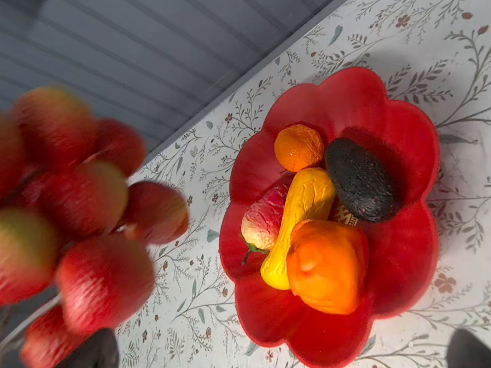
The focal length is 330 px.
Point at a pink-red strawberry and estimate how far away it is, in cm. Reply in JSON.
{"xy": [262, 219], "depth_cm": 33.7}
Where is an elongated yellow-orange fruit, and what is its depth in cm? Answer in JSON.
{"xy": [301, 209], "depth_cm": 31.7}
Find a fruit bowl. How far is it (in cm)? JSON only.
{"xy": [405, 270], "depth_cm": 25.4}
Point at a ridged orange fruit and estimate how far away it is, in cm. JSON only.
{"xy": [326, 265], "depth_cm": 25.1}
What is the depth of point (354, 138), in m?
0.342
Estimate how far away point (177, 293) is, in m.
0.502
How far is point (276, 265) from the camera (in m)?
0.314
